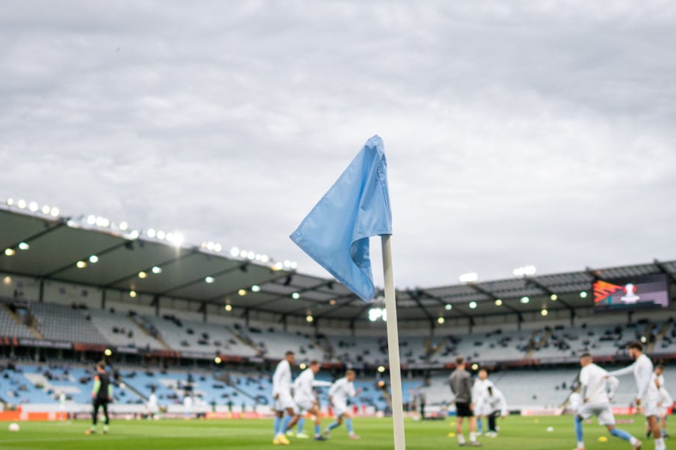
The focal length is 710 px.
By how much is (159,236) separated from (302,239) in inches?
1637

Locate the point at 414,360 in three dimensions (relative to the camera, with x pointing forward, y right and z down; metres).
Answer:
(72.55, 7.80, 13.86)

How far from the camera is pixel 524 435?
21.3m

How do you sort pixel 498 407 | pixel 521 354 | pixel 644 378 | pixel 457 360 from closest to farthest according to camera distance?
pixel 644 378 < pixel 457 360 < pixel 498 407 < pixel 521 354

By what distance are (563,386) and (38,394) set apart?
4282cm

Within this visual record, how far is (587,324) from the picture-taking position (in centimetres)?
6761

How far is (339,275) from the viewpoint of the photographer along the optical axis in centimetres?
488

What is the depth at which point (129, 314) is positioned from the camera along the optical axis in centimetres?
5839

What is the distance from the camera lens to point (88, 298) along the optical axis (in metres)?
56.1

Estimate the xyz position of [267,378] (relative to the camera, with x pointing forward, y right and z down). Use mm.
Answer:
(64294, -6330, 13867)

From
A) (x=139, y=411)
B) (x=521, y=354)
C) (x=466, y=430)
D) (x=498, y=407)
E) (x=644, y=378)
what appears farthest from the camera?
(x=521, y=354)

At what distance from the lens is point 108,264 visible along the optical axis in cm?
4975

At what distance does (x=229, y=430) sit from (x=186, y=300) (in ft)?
131

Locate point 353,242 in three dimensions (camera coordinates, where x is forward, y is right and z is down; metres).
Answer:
(4.88, 0.10, 0.12)

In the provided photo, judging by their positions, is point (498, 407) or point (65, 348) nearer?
point (498, 407)

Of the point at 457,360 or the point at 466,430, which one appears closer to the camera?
the point at 457,360

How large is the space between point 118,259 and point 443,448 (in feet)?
124

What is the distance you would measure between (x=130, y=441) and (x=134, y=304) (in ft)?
147

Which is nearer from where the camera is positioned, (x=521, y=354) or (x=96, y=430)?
(x=96, y=430)

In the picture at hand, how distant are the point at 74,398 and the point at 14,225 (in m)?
12.2

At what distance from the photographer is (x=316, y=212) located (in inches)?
195

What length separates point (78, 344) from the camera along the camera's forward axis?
49464 mm

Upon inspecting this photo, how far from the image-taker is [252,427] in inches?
1099
